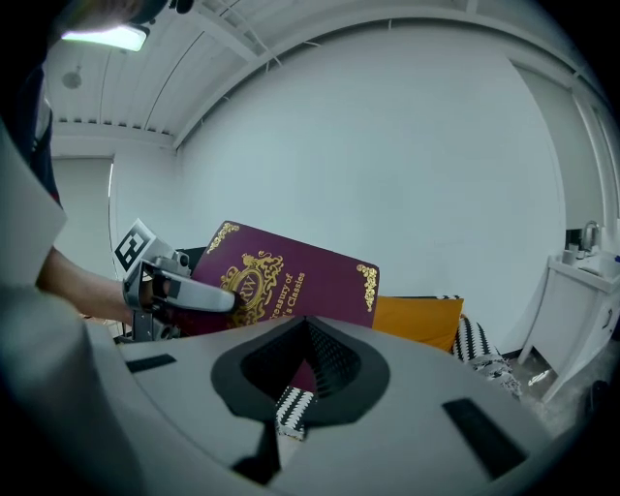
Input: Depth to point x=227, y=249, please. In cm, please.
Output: 19.4 cm.
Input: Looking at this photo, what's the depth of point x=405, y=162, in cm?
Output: 61.6 cm.
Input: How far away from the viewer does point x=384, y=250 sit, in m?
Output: 0.736 m.
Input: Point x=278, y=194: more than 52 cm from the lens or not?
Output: Yes.
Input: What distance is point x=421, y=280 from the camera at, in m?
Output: 0.663 m.
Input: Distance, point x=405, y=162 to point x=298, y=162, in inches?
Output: 24.7 in.
